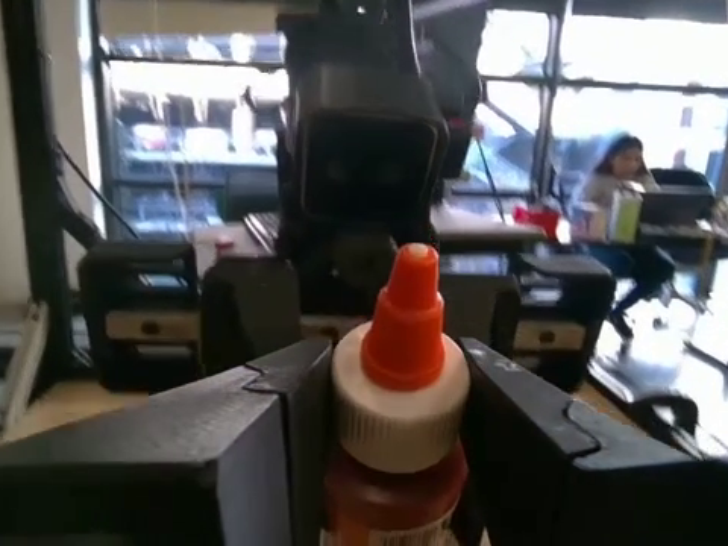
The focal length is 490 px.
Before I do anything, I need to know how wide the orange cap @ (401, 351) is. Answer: Around 12 mm, I'd say.
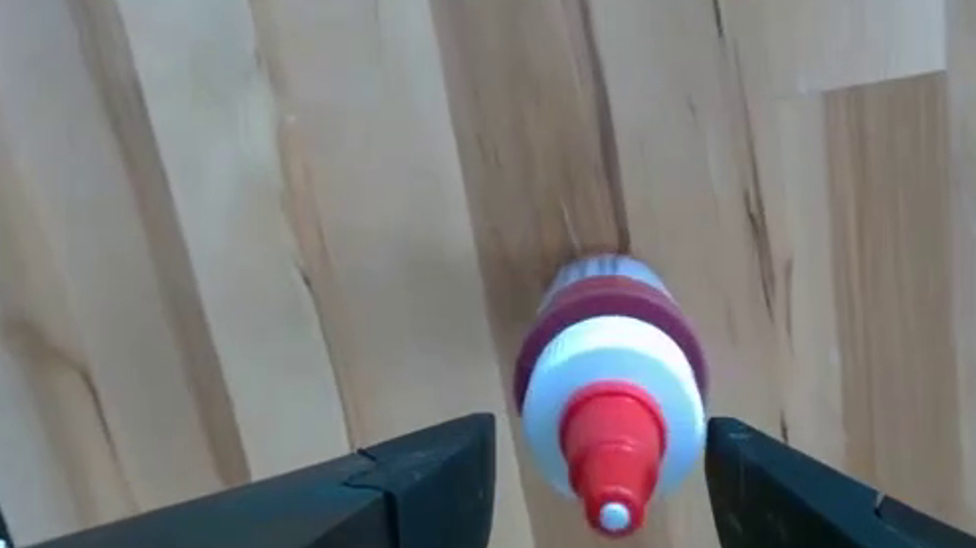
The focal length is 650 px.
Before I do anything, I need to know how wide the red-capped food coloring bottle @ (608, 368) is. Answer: Around 35 mm, I'd say.
